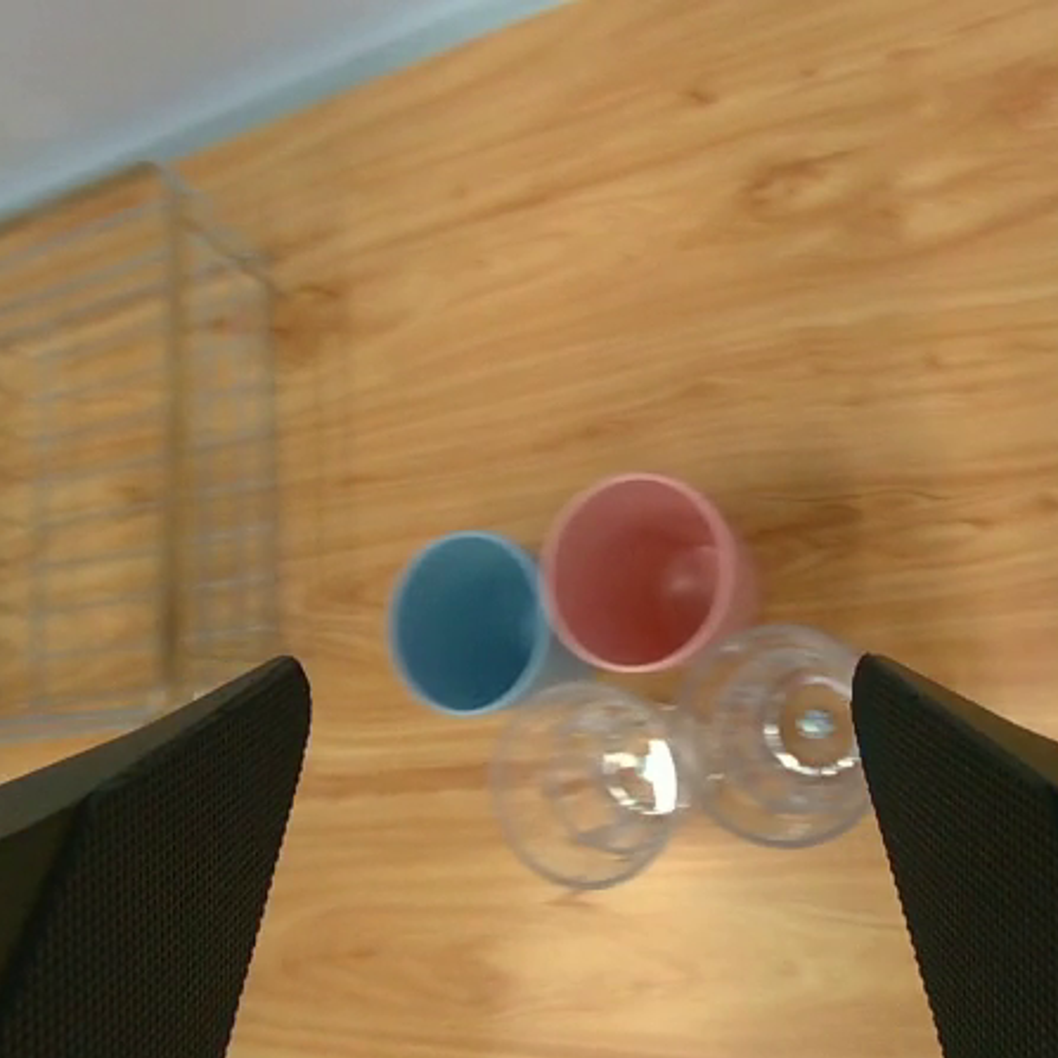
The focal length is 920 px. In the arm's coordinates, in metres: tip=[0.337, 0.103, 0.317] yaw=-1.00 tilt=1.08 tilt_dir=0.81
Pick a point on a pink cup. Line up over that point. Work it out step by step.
Pink cup: at (647, 569)
Where the gripper would land: (847, 706)
Offset right in the picture ~ -0.086 m
Offset up in the picture ~ 0.065 m
Picture right, in the arm's axes = (cos(yaw), sin(yaw)) = (cos(-1.00), sin(-1.00)) = (0.540, -0.841)
Picture up, in the arm's axes = (-sin(yaw), cos(yaw)) = (0.841, 0.540)
Move = offset right * picture right + offset up * picture up = -0.086 * (0.540, -0.841) + 0.065 * (0.841, 0.540) = (0.008, 0.107) m
Goal = tip + move = (0.337, 0.103) + (0.008, 0.107) = (0.345, 0.210) m
Distance to move = sqrt(0.008**2 + 0.107**2) = 0.107 m
Lined up before moving (within 0.02 m)? 0.107 >= 0.02, so no
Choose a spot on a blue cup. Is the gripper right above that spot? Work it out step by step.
Blue cup: at (479, 649)
Where the gripper would land: (847, 706)
Offset right in the picture ~ -0.161 m
Offset up in the picture ~ 0.026 m
Picture right, in the arm's axes = (cos(yaw), sin(yaw)) = (cos(-1.00), sin(-1.00)) = (0.540, -0.841)
Picture up, in the arm's axes = (-sin(yaw), cos(yaw)) = (0.841, 0.540)
Move = offset right * picture right + offset up * picture up = -0.161 * (0.540, -0.841) + 0.026 * (0.841, 0.540) = (-0.065, 0.149) m
Goal = tip + move = (0.337, 0.103) + (-0.065, 0.149) = (0.272, 0.252) m
Distance to move = sqrt((-0.065)**2 + 0.149**2) = 0.163 m
Lined up (within 0.02 m)? 0.163 >= 0.02, so no
